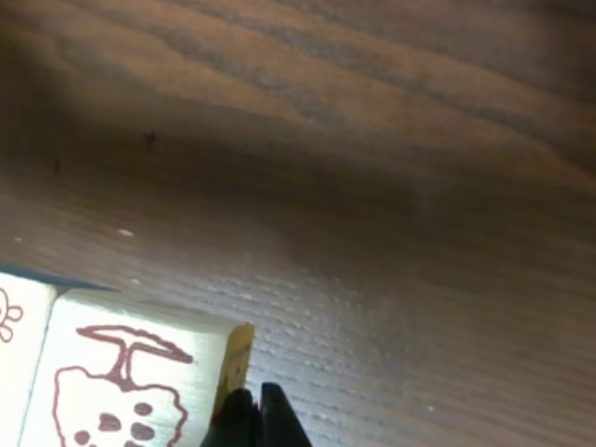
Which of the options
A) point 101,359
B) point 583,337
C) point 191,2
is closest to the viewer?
point 101,359

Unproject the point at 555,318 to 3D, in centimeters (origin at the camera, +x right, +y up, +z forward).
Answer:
(7.7, -2.9, 16.5)

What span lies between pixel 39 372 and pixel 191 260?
0.09 m

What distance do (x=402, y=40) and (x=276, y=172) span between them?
0.06 metres

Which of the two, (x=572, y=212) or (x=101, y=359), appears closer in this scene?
(x=101, y=359)

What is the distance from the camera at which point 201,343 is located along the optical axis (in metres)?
0.09

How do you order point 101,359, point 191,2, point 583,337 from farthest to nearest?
point 191,2
point 583,337
point 101,359

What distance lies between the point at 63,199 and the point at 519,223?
6.11 inches

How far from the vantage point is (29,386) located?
0.09 meters

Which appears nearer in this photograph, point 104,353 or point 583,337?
point 104,353

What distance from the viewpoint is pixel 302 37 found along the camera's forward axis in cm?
18.0

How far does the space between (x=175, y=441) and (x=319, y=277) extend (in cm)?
9.5

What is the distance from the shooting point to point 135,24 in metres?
0.19

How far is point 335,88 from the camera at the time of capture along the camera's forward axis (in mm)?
178

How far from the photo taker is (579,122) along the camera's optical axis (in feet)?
0.56

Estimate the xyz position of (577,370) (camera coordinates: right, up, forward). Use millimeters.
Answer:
(83, -44, 163)

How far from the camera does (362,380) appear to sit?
168mm

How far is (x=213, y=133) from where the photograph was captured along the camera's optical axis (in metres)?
0.18

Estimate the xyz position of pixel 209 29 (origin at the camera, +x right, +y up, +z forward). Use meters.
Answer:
(-0.032, 0.069, 0.184)

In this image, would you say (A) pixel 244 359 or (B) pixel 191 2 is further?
(B) pixel 191 2

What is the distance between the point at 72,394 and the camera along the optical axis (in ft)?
0.28

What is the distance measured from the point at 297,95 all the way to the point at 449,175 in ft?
0.18

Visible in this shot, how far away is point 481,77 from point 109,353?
143mm
